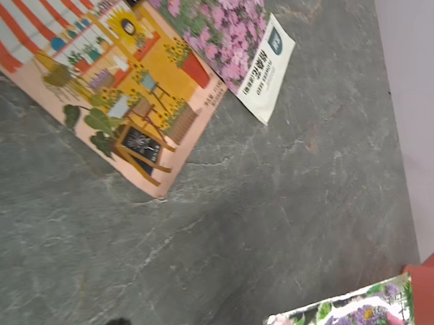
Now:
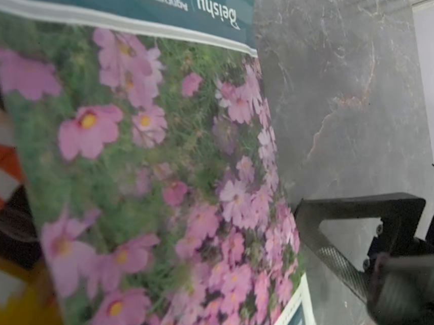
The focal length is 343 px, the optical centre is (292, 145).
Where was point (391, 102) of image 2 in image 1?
[338, 29]
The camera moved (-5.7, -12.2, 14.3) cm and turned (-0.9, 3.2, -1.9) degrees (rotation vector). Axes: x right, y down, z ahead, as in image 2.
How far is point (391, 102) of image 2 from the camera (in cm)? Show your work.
Match in image 1: (338, 29)
Lens distortion: small, but non-square pixels can throw off triangulation
Depth: about 35.3 cm
